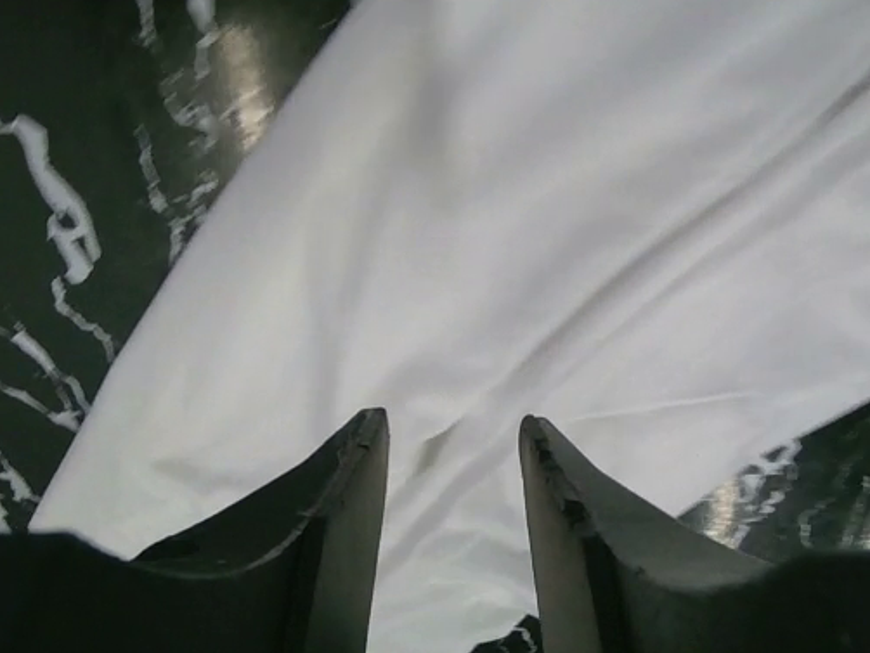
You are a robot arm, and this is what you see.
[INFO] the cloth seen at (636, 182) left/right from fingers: right 5.5 centimeters
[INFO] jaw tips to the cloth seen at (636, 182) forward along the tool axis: 9.1 centimeters
